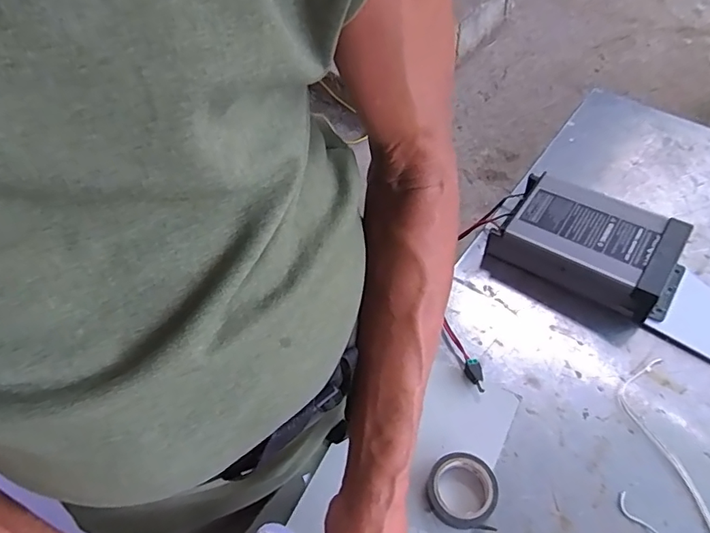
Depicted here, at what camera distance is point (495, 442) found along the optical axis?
1.437ft

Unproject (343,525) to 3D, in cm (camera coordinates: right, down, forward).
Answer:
(-0.7, 16.6, 30.6)

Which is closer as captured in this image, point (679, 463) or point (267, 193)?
point (267, 193)

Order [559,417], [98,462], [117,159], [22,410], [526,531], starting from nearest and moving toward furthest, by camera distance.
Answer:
[117,159]
[22,410]
[98,462]
[526,531]
[559,417]

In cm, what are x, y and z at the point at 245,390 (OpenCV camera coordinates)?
(-5.9, 6.7, 26.1)

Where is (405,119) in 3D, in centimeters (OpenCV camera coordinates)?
(3.0, -8.6, 29.2)

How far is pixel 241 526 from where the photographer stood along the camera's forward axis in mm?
467

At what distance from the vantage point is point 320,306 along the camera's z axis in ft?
0.933

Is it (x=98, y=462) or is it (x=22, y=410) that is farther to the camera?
(x=98, y=462)

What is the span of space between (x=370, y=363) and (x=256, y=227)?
0.138m

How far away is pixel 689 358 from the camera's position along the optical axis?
47.3 cm

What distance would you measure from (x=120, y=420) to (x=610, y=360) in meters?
0.440

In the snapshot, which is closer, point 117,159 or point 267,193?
point 117,159

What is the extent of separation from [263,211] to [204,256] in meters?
0.038

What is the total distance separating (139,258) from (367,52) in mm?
153

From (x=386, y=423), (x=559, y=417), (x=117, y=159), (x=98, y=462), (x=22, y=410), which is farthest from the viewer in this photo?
(x=559, y=417)

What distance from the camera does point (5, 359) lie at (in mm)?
216

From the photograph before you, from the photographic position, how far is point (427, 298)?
0.341m

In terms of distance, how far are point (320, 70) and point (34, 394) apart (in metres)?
0.205

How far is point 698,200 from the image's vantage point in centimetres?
59.2

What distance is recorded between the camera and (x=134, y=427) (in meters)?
0.243

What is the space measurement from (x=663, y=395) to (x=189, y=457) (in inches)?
17.01

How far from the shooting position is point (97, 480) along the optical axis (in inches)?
10.11
